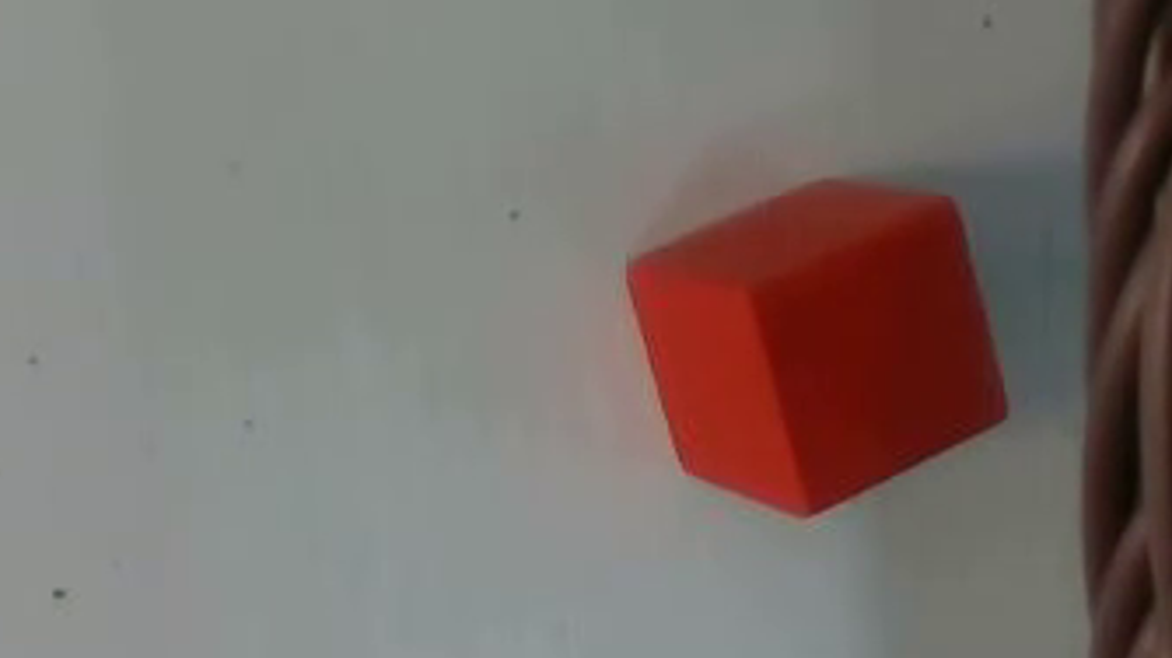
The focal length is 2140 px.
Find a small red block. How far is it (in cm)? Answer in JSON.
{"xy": [809, 348], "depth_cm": 23.6}
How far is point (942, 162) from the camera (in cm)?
27.5
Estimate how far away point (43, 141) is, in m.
0.225
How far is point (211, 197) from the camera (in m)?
0.234
